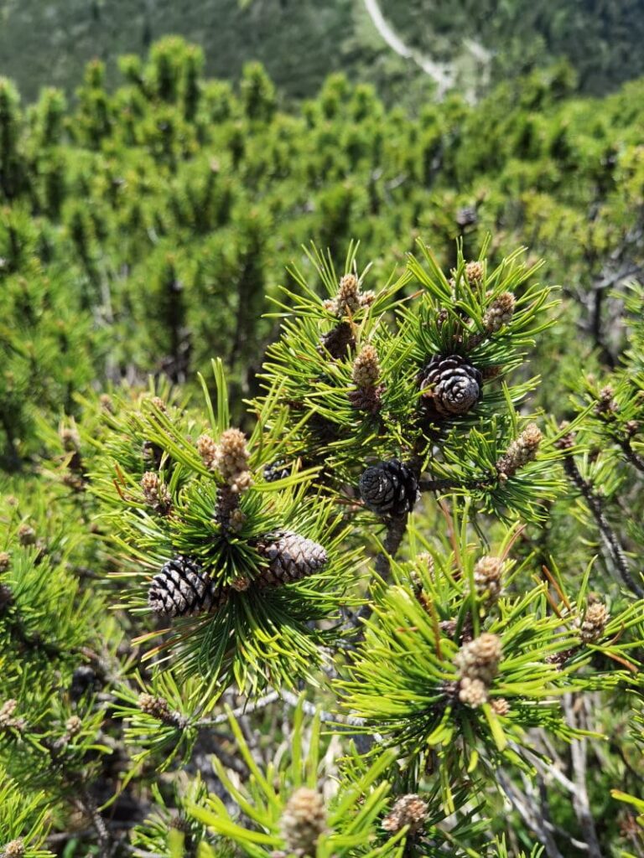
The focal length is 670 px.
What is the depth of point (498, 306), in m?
0.342
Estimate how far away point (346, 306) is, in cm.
37.7
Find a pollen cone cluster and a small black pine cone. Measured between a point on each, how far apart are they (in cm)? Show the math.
Pollen cone cluster: at (477, 669), depth ≈ 26.6 cm
Small black pine cone: at (184, 590), depth ≈ 32.0 cm
Difference in the image plane ≈ 12.9 cm
Depth difference = 32.0 − 26.6 = 5.4 cm
Total distance = √(difference in the image plane² + depth difference²) = √(12.9² + 5.4²) = 14.0 cm
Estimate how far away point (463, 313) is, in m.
0.366
